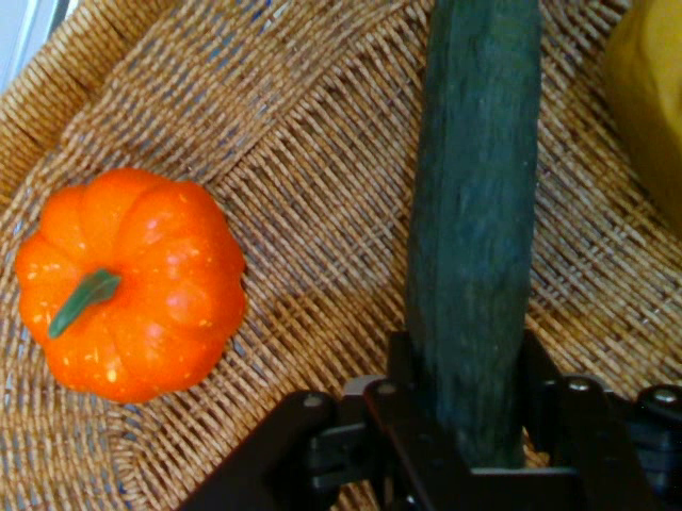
> With the gripper opened to 3cm, will the small orange pumpkin at pixel (128, 282) fit between the fingers?
No.
